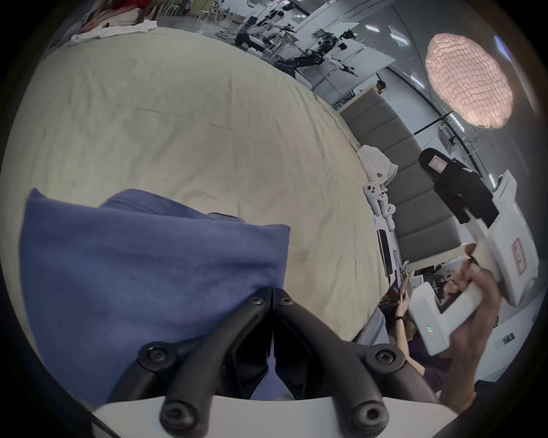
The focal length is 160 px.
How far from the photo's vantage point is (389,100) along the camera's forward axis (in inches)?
176.80

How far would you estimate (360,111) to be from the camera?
2.741 feet

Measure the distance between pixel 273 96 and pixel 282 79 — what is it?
0.32m

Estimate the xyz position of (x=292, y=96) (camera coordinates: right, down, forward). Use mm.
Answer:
(66, -448, 479)

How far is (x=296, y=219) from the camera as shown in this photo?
23.3 centimetres

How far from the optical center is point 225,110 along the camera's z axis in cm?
22.6

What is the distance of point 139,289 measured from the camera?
77mm

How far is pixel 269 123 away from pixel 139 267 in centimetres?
32.4

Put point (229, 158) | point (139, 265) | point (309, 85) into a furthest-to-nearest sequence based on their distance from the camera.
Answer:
point (309, 85) > point (229, 158) > point (139, 265)

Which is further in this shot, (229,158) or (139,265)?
(229,158)

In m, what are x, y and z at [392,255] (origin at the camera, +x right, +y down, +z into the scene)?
(0.457, 0.139, 0.511)

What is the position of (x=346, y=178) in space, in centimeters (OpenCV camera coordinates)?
(21.7, -12.3, 44.9)

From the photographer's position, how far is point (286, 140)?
12.08 inches

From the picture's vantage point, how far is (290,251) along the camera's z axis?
0.20 meters

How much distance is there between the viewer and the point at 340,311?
8.78 inches

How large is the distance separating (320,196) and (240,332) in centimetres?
28.1

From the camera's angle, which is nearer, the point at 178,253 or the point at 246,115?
the point at 178,253

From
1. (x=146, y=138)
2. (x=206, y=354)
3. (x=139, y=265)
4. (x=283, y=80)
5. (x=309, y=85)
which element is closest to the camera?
(x=206, y=354)

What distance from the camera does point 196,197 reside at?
151 mm

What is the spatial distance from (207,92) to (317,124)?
0.41 m

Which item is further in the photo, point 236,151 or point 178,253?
point 236,151

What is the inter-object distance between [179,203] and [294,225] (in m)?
0.15

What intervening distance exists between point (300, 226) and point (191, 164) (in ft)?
0.54
